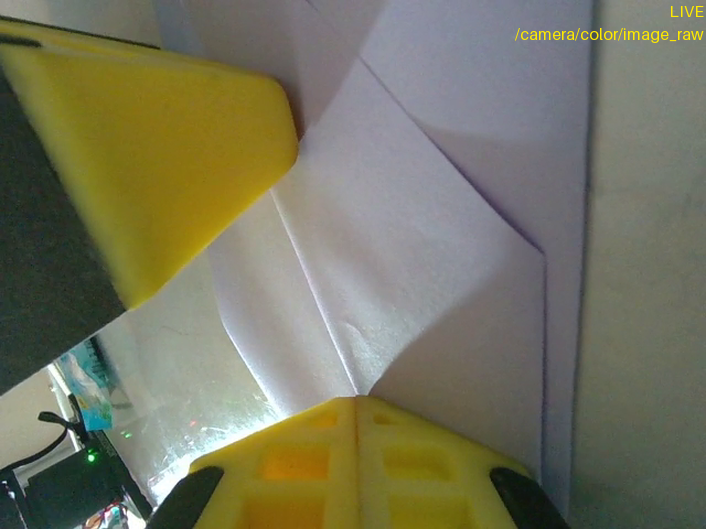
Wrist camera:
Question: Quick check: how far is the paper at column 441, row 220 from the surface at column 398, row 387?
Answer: 3.6 cm

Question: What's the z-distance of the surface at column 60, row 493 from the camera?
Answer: 38.8 cm

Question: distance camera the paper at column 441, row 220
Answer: 6.4 cm

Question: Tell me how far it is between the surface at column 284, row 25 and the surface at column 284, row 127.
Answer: 1.7 cm

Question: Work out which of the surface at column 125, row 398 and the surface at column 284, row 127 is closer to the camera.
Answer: the surface at column 284, row 127

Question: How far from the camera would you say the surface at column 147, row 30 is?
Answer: 10.7 cm

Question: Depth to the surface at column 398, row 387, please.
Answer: 8.4 cm

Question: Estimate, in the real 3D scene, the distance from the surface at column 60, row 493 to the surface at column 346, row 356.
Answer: 43.7 cm

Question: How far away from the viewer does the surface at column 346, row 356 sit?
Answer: 9.2 cm

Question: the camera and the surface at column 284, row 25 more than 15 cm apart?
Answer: nope

